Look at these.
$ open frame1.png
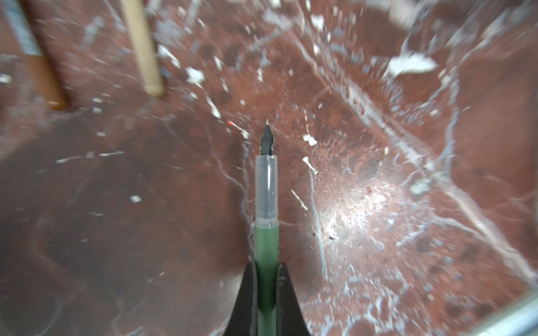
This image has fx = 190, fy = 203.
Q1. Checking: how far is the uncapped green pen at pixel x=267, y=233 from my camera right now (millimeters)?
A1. 84 mm

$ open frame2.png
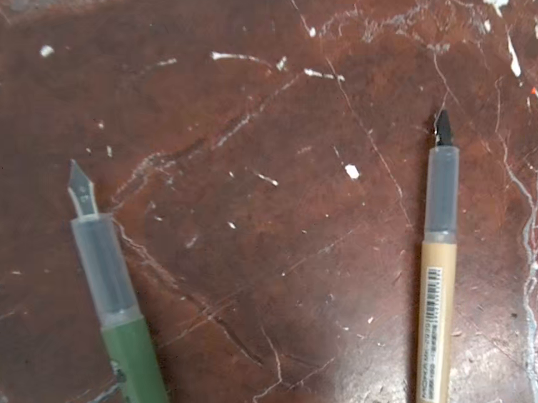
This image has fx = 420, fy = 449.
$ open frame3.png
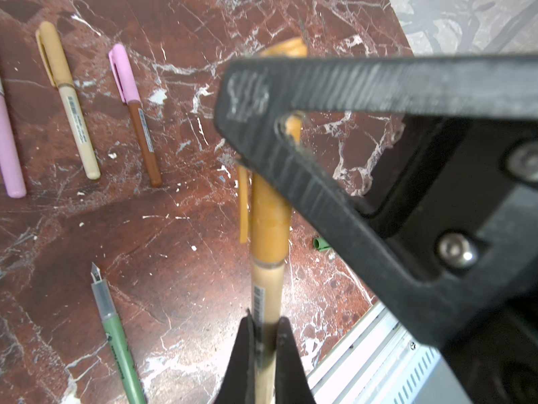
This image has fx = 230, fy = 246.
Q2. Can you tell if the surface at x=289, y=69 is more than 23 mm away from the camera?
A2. Yep

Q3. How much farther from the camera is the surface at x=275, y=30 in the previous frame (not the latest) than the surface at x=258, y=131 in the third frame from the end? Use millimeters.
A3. 32 mm

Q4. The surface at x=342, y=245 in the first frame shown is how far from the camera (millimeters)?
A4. 119 mm

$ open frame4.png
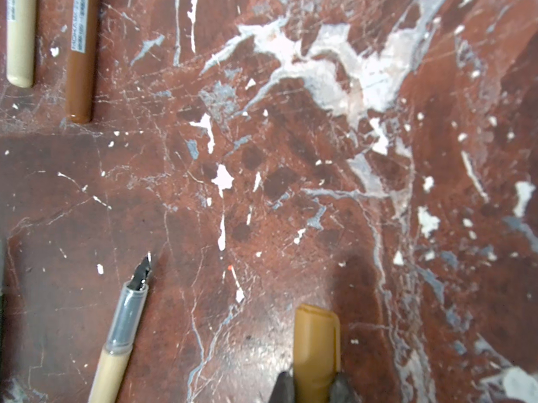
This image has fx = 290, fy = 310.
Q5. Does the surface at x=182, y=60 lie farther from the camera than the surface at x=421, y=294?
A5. Yep

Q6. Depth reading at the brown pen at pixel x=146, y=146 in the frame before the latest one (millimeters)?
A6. 222 mm

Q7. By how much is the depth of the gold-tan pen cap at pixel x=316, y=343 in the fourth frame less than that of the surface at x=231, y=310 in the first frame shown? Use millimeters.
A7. 38 mm

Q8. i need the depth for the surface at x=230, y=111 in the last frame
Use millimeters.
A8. 130 mm

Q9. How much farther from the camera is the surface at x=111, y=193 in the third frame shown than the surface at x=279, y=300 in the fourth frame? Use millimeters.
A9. 95 mm

